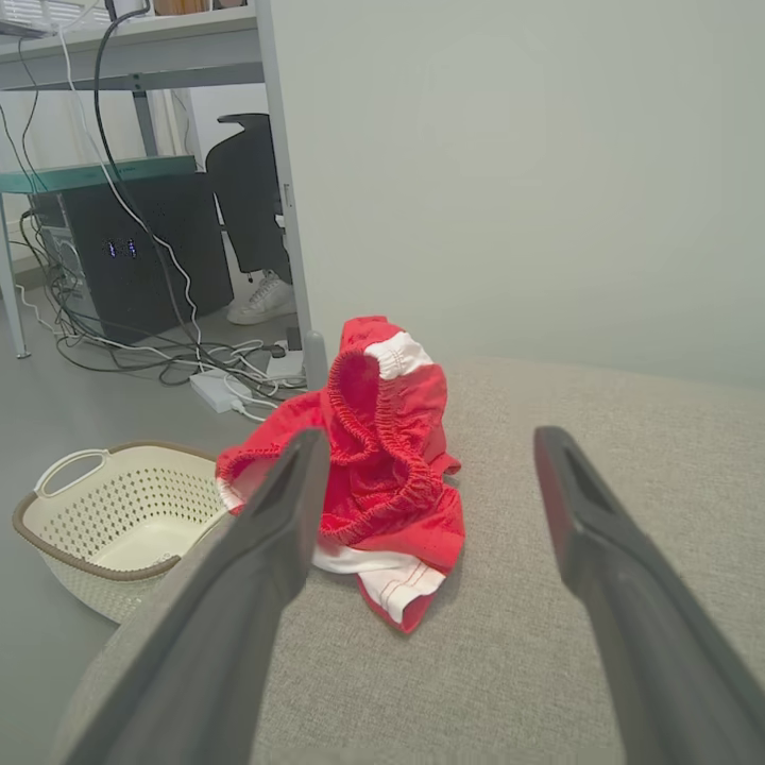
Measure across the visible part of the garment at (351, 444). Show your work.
Physical size ~ 13.6 cm
Endpoints: (289, 401), (462, 522)
Apparent size = sqrt((462 - 289)**2 + (522 - 401)**2) = 211 px
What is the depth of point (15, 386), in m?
1.418
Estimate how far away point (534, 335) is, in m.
0.852
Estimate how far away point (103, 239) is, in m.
1.499
